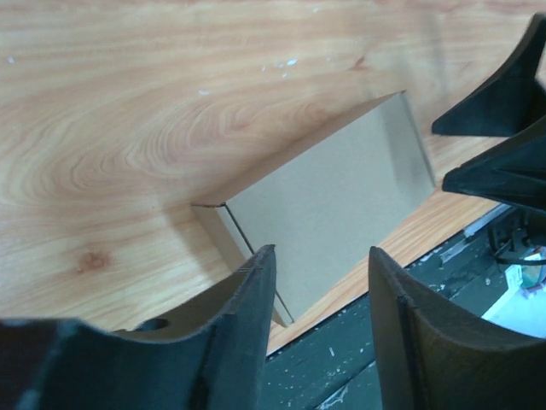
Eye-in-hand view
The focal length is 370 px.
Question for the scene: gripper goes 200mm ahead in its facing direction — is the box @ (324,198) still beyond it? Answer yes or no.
No.

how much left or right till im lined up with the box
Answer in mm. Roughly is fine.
Right 1mm.

